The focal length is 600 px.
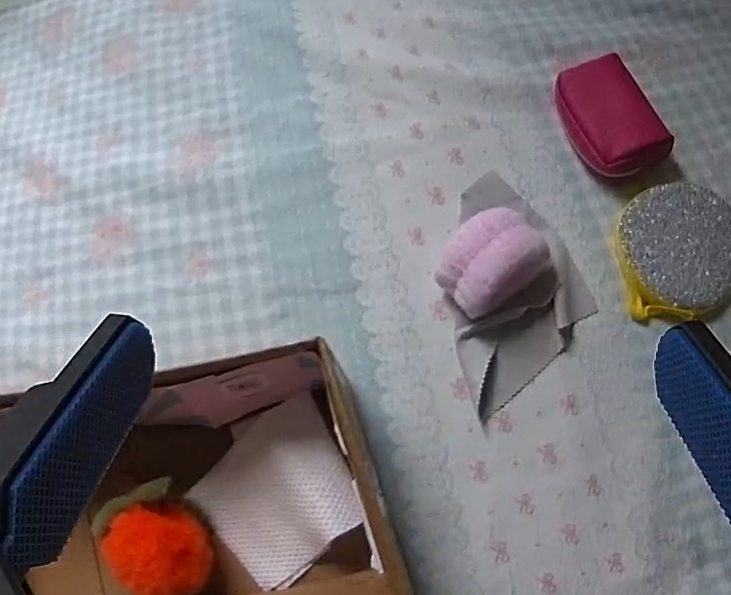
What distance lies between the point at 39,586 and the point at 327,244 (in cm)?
37.1

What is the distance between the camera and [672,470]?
373mm

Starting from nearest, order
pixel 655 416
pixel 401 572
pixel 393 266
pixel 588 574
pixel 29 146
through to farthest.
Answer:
pixel 401 572 < pixel 588 574 < pixel 655 416 < pixel 393 266 < pixel 29 146

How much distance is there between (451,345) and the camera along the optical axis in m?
0.429

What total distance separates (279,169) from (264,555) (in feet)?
0.998

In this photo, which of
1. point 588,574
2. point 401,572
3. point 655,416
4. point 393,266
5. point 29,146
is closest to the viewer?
point 401,572

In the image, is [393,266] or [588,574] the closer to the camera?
[588,574]

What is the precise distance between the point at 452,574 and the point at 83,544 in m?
0.268

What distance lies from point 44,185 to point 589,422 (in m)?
0.511

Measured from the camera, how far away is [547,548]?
37.0cm

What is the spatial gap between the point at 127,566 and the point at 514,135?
1.442ft

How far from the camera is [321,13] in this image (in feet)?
1.764

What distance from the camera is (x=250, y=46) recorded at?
53.5cm

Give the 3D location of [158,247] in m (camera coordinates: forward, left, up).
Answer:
(0.478, 0.172, 0.035)

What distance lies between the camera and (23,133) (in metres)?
0.538

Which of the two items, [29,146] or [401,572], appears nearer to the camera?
[401,572]

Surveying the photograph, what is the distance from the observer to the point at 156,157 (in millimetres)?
505

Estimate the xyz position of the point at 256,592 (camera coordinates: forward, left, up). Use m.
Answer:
(0.380, 0.077, -0.210)

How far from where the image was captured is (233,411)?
40.4 cm

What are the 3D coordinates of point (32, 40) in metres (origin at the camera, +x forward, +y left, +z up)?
(0.577, 0.398, 0.274)

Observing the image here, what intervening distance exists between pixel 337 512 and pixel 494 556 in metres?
0.109

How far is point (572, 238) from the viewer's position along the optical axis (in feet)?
1.441

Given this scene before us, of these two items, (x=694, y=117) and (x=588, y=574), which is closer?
(x=588, y=574)
